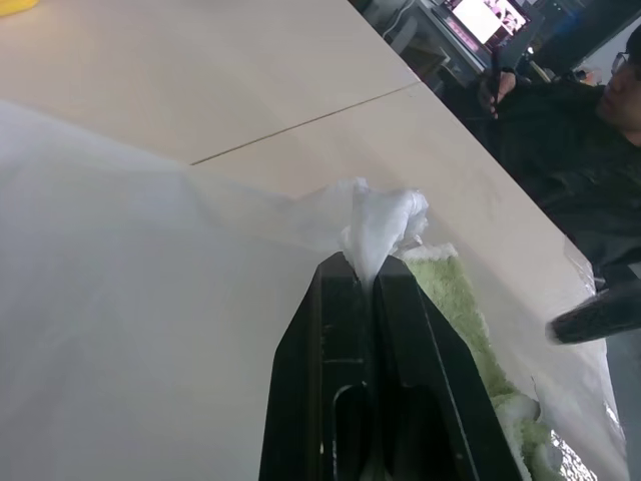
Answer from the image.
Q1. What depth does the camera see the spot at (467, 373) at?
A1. ~6.0 cm

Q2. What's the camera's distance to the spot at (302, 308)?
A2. ~7.3 cm

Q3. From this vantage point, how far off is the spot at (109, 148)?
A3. ~19.0 cm

